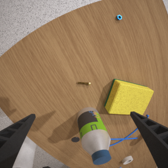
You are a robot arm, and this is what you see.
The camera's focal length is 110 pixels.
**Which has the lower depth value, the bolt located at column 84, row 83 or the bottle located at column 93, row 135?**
I'd say the bottle.

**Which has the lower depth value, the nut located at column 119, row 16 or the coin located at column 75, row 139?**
I'd say the nut.

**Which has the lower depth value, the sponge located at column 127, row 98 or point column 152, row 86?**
I'd say the sponge located at column 127, row 98.

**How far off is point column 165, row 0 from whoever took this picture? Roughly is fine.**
Its depth is about 79 centimetres.

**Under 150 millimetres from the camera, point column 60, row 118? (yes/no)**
No.

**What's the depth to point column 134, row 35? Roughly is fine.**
Approximately 19 centimetres.

